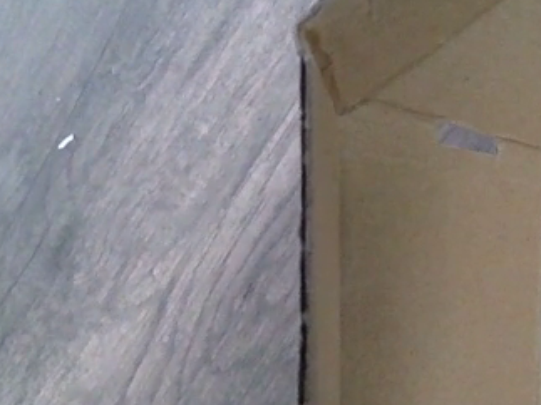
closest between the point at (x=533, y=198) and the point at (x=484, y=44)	the point at (x=484, y=44)
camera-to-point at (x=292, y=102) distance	0.301 meters
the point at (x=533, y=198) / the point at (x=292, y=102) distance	0.151 meters
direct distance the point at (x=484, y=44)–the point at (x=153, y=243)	0.245 meters
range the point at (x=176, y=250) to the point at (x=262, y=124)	0.078 meters
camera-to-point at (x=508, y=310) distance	0.160 meters
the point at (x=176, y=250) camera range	0.335 meters
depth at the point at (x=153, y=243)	0.346 meters
